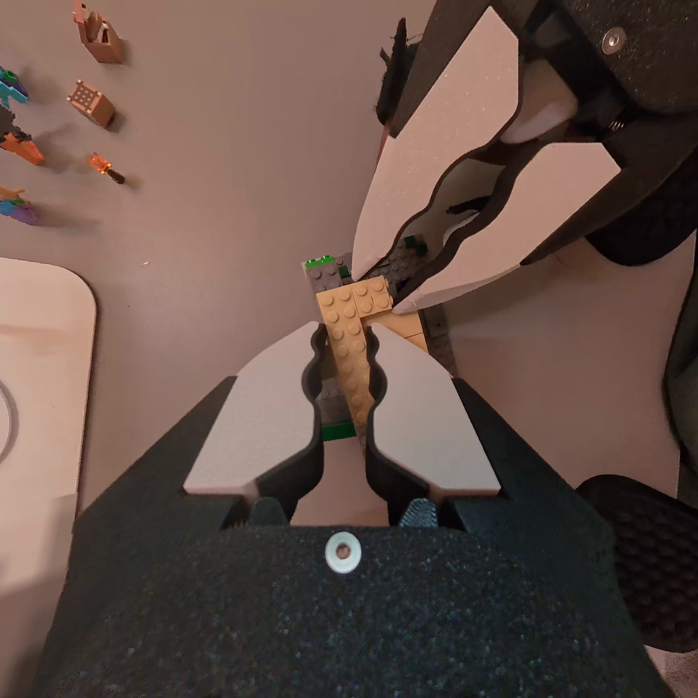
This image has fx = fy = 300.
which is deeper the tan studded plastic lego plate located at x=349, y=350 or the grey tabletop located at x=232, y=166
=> I think the grey tabletop.
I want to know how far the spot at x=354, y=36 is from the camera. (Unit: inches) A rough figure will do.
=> It's roughly 9 in from the lens.
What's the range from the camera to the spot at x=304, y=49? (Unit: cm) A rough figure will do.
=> Depth: 22 cm.
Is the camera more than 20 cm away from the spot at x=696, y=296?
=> yep
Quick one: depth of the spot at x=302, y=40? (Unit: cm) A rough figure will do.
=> Close to 22 cm.
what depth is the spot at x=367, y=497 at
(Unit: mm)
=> 243 mm from the camera.
